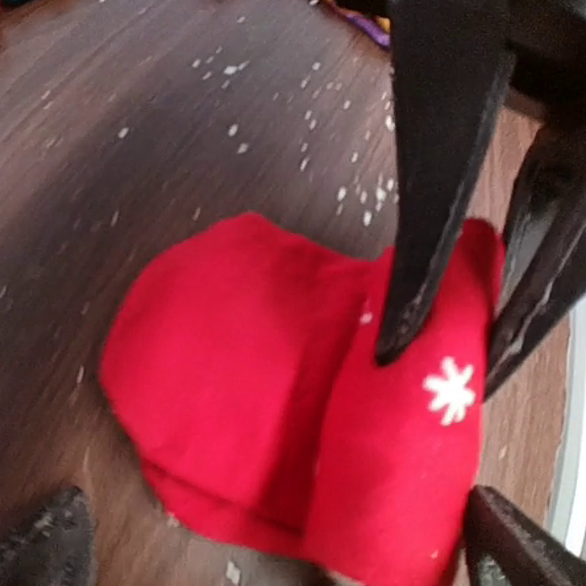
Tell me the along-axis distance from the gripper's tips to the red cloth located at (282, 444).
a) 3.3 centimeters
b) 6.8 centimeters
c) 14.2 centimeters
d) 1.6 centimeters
d) 1.6 centimeters
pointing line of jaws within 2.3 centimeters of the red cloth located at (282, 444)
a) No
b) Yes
b) Yes
